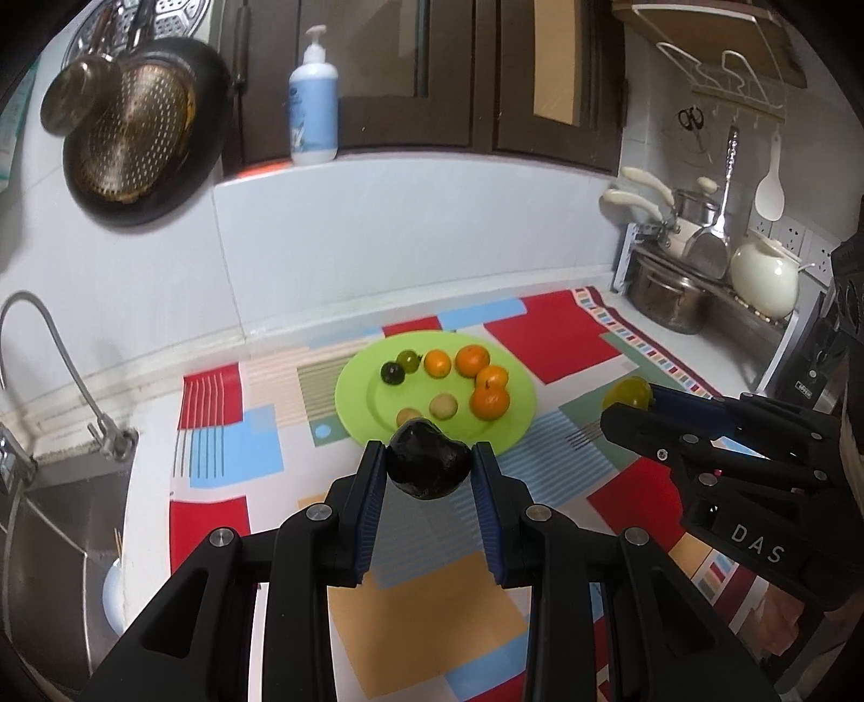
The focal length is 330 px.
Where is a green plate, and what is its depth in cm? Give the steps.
Location: (367, 403)
Endpoints: (336, 383), (535, 396)
Size in the image = √((535 - 336)² + (396 - 383)²) = 199 px
Real size ≈ 22.0 cm
Distance = focal length · real size / size in the image = 330 · 22.0 / 199 = 36.5 cm
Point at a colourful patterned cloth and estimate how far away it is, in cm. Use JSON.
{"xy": [427, 627], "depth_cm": 18.1}
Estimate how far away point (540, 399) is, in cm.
37.2
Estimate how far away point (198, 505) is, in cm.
23.6
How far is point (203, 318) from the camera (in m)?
0.353
